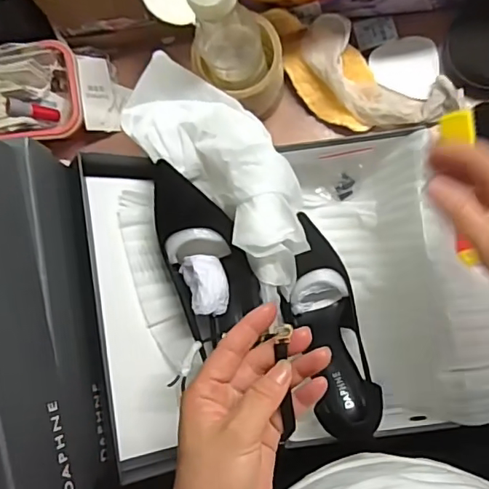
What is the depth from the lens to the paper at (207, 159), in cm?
52.8
